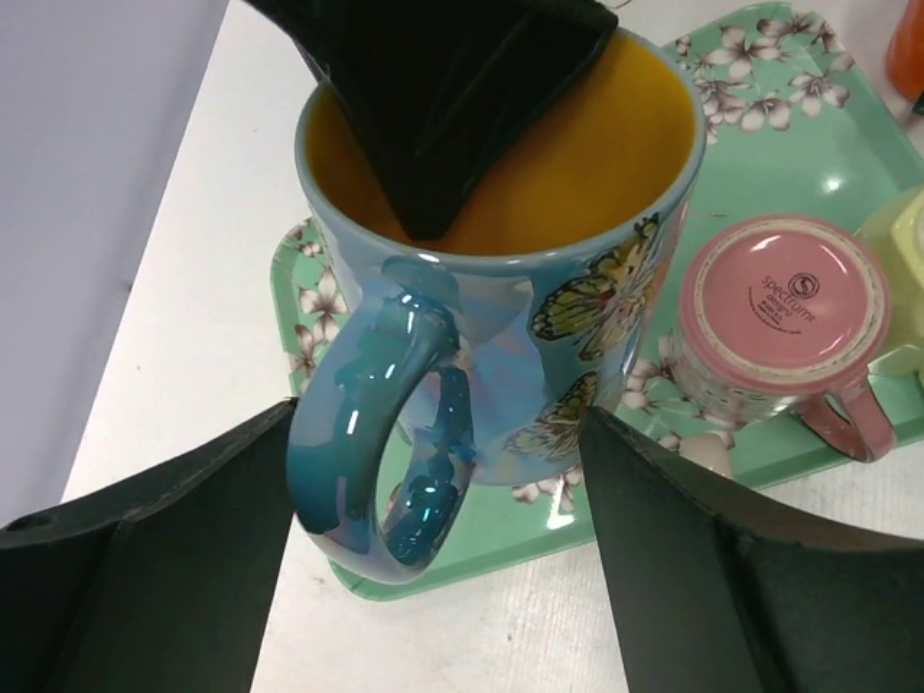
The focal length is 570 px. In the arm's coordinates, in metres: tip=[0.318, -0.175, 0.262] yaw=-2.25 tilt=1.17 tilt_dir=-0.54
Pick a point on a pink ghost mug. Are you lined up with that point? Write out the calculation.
Pink ghost mug: pixel (781, 331)
Going straight down, the gripper lands at: (439, 418)
Error right in the image: about 0.109 m
Error up in the image: about 0.052 m
Image right, in the arm's axes = (cos(yaw), sin(yaw)) = (cos(-2.25), sin(-2.25)) = (-0.628, -0.778)
Image up, in the arm's axes = (-sin(yaw), cos(yaw)) = (0.778, -0.628)
Move = error right * image right + error up * image up = 0.109 * (-0.628, -0.778) + 0.052 * (0.778, -0.628) = (-0.028, -0.117) m
Goal = tip + move = (0.318, -0.175) + (-0.028, -0.117) = (0.290, -0.292) m
Distance to move = sqrt((-0.028)^2 + (-0.117)^2) = 0.120 m
Lined up (within 0.02 m)? 0.120 >= 0.02, so no
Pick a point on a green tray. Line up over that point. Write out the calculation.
Green tray: pixel (806, 140)
Going straight down, the gripper lands at: (439, 418)
Error right in the image: about 0.164 m
Error up in the image: about 0.213 m
Image right, in the arm's axes = (cos(yaw), sin(yaw)) = (cos(-2.25), sin(-2.25)) = (-0.628, -0.778)
Image up, in the arm's axes = (-sin(yaw), cos(yaw)) = (0.778, -0.628)
Move = error right * image right + error up * image up = 0.164 * (-0.628, -0.778) + 0.213 * (0.778, -0.628) = (0.063, -0.261) m
Goal = tip + move = (0.318, -0.175) + (0.063, -0.261) = (0.381, -0.436) m
Distance to move = sqrt(0.063^2 + (-0.261)^2) = 0.268 m
Lined up before the move (within 0.02 m)? 0.268 >= 0.02, so no
